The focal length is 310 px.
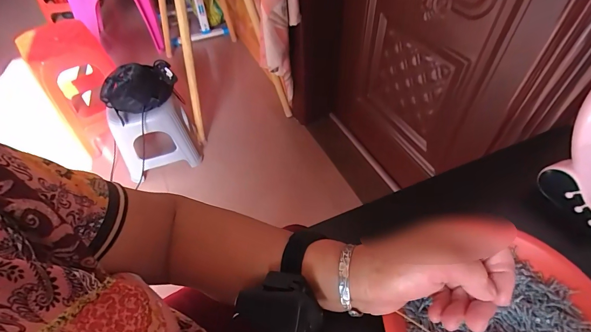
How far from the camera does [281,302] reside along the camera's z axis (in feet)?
0.754

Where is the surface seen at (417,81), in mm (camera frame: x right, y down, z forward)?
(391, -270, 1003)

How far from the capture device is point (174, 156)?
52.73 inches

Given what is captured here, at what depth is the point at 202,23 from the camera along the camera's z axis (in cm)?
210.7

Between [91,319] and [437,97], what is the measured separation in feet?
3.189

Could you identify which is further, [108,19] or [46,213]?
[108,19]

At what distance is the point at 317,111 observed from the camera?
5.131 ft

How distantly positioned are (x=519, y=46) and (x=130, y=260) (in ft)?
2.622

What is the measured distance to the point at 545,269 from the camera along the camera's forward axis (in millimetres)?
312

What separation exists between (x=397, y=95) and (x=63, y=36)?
1306 millimetres

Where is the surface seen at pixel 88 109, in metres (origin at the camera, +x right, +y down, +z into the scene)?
(-1.114, -0.306, 1.682)

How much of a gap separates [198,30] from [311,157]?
1.250 m

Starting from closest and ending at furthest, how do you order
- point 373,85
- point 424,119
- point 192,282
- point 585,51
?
point 192,282
point 585,51
point 424,119
point 373,85

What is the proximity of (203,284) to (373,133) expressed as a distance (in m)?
1.168

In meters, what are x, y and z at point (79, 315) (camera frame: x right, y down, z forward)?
(-0.138, 0.095, 0.200)

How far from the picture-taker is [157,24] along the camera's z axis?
6.064 feet

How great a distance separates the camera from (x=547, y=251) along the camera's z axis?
0.316 metres

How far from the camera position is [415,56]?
95.1 cm

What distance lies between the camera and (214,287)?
11.63 inches

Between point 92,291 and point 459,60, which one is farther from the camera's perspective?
point 459,60

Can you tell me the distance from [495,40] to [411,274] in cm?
70.6

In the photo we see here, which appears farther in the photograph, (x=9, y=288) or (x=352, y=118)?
(x=352, y=118)

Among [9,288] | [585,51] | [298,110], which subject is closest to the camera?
[9,288]
